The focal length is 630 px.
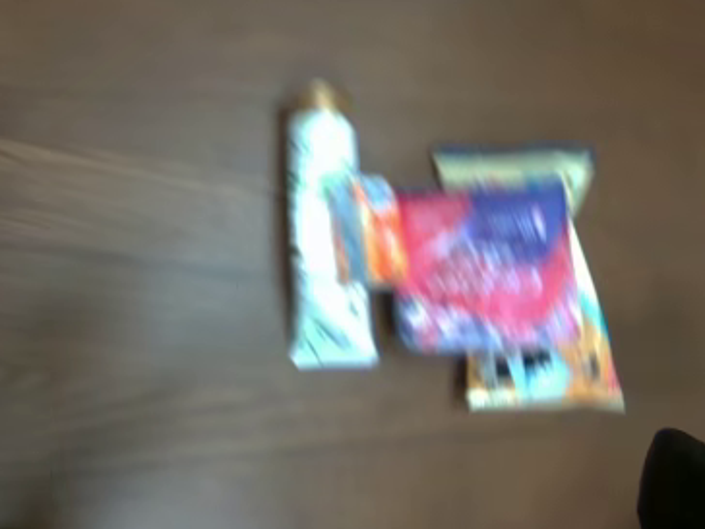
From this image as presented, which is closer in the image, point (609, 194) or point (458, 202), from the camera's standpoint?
point (458, 202)

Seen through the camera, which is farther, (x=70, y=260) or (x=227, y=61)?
(x=227, y=61)

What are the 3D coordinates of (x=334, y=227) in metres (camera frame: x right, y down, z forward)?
(-0.014, -0.027, 0.456)

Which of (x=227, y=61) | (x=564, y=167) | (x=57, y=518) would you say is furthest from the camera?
(x=564, y=167)

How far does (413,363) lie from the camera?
0.528 metres

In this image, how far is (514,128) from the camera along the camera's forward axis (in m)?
0.573

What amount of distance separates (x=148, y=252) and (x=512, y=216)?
0.271m

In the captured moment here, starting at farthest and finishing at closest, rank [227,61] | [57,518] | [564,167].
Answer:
[564,167] > [227,61] > [57,518]

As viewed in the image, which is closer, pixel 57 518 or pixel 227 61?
pixel 57 518

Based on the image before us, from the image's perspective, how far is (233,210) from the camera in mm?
485

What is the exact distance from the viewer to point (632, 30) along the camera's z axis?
0.623 metres

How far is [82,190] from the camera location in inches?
17.63

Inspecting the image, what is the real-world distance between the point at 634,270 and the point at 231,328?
379mm

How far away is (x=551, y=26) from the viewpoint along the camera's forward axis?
23.33 inches

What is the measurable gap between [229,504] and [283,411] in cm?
7.9

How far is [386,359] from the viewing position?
1.707 ft

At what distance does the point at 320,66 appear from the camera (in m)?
0.516

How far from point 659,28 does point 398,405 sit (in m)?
0.452

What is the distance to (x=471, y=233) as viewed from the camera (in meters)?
0.470

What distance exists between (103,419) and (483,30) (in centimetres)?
45.6

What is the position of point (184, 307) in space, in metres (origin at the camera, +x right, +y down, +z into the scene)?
(-0.127, 0.032, 0.468)

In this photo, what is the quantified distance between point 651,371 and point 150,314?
0.454 meters

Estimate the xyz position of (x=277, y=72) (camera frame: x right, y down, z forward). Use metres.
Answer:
(-0.061, -0.156, 0.504)
